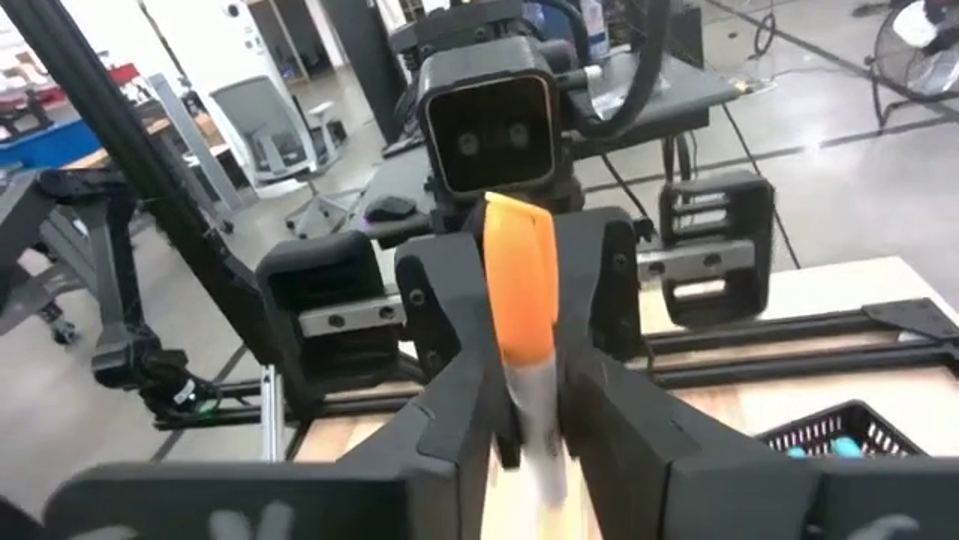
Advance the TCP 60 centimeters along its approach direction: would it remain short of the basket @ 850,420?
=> no
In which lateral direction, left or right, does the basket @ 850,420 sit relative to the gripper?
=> right
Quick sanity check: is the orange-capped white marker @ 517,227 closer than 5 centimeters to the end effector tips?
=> yes
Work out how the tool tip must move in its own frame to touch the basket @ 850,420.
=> 30.7 centimeters to the right, 20.9 centimeters down, 24.7 centimeters forward
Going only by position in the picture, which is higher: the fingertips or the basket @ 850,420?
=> the fingertips
